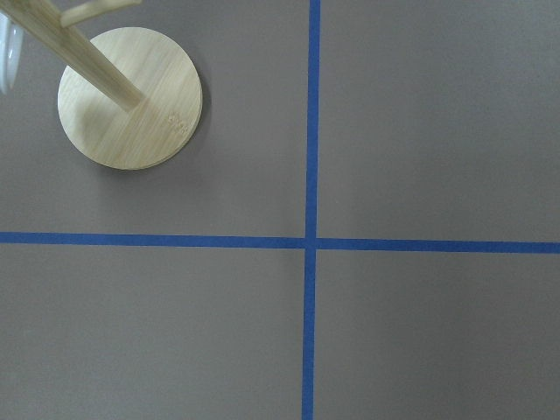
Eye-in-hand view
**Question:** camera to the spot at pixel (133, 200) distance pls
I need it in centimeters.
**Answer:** approx. 36.5 centimeters

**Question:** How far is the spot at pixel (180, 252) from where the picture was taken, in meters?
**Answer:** approx. 0.363 meters

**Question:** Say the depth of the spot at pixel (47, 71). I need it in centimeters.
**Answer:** approx. 37.1 centimeters

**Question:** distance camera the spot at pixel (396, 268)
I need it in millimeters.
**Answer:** approx. 362 millimeters

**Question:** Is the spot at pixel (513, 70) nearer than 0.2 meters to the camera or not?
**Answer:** no

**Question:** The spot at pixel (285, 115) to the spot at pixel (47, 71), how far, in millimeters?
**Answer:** approx. 222 millimeters

